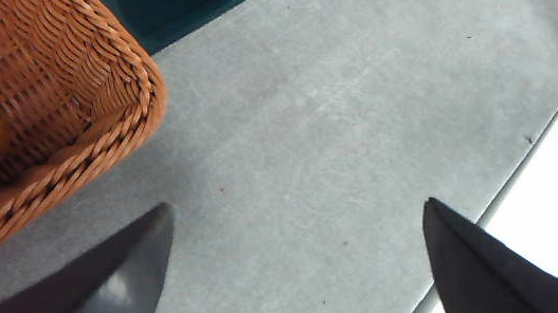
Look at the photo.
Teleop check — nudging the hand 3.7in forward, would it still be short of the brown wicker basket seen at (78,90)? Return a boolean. True
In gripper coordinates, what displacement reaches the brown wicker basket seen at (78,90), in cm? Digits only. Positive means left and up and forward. (+13.5, -2.6, +17.0)
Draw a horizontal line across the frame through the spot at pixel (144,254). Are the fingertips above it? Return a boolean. True
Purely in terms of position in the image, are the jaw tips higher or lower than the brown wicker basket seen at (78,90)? Lower
